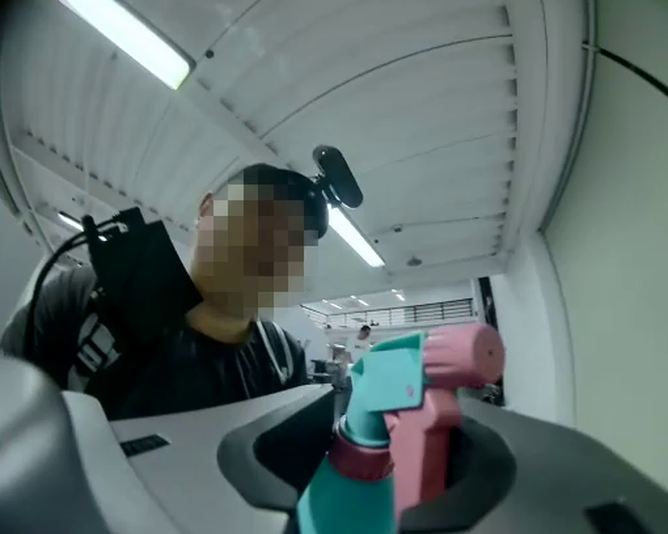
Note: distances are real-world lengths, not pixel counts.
The direct distance between the point at (503, 265) and the point at (364, 237) works out to 2.4 metres.
The camera is separated from the point at (518, 403) by 1.7 metres.
Along the camera's viewing axis, the point at (495, 257) is 2.6 metres out.
Looking at the point at (415, 274) and the point at (503, 265), what sits nearer the lens is the point at (503, 265).
Going straight from the point at (495, 257) to the point at (506, 228) covers 0.9 metres.
In camera coordinates, the point at (533, 347) has a depth of 1.5 metres.
The vector from the point at (533, 347) to the point at (415, 274) has a length of 2.3 metres.
From the lens, the point at (364, 237) is about 2.1 metres away.
